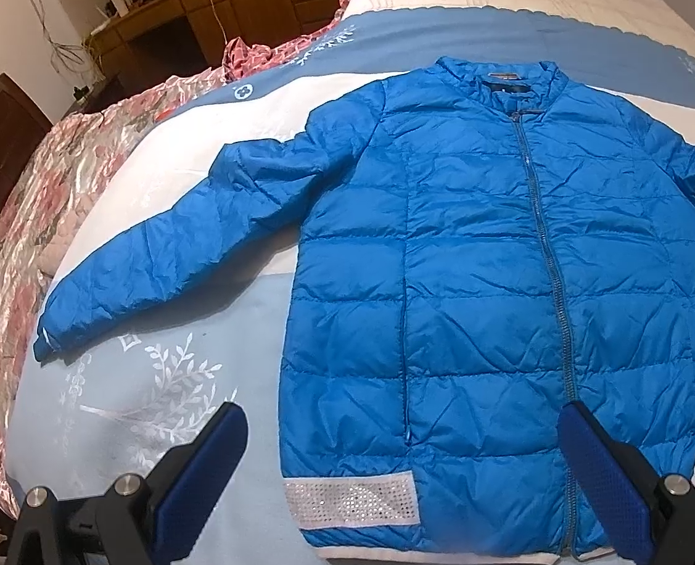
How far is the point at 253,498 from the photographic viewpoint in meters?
0.27

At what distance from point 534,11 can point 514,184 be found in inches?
22.52

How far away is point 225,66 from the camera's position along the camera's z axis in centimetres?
111.8

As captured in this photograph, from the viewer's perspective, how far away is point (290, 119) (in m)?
0.49

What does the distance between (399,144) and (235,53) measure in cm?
99.6

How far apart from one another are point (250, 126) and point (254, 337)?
12.74 inches

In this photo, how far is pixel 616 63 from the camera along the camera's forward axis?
0.45 metres

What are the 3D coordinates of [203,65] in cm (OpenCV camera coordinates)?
(-100.0, -142.7, 207.9)

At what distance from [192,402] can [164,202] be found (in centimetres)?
28.2

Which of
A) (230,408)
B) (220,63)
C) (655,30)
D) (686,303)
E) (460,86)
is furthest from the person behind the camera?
(220,63)

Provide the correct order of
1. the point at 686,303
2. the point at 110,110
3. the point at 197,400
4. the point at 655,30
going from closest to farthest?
the point at 686,303 → the point at 197,400 → the point at 655,30 → the point at 110,110

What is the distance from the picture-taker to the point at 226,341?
35.4cm

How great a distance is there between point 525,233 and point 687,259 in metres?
0.17

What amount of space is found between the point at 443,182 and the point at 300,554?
1.172 feet

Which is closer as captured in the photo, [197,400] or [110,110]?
[197,400]

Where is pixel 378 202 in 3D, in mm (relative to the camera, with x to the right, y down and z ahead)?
(28, -77, 356)

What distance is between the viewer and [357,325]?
0.972 ft

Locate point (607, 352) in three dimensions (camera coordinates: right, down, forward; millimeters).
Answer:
(195, 52, 233)

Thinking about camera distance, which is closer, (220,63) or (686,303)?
(686,303)

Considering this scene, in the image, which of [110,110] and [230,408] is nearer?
[230,408]

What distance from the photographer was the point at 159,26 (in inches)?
69.97

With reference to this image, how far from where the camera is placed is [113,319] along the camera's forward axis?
0.37 m

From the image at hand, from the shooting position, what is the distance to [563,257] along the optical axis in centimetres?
27.9
